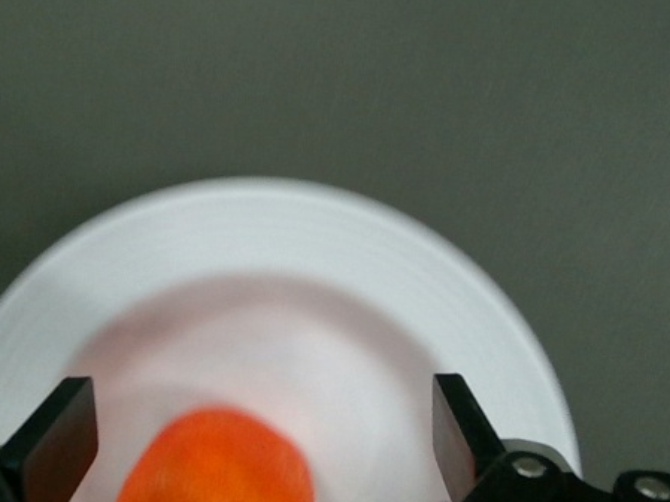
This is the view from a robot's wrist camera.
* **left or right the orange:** Left.
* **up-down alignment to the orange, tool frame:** 24 millimetres down.
